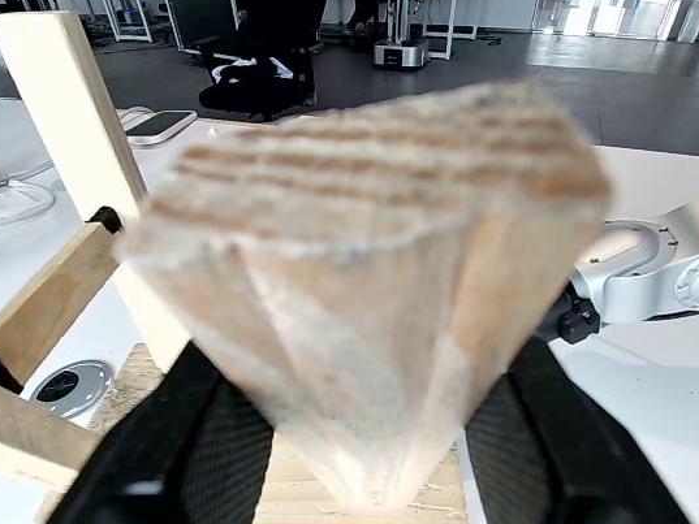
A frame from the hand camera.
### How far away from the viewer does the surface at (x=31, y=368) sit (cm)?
around 17.6 centimeters

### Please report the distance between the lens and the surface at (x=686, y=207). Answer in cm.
around 23.9 centimeters

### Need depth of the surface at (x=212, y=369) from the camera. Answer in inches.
around 2.5 inches

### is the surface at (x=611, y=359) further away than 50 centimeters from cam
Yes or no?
no

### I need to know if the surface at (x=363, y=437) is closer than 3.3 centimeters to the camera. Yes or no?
no

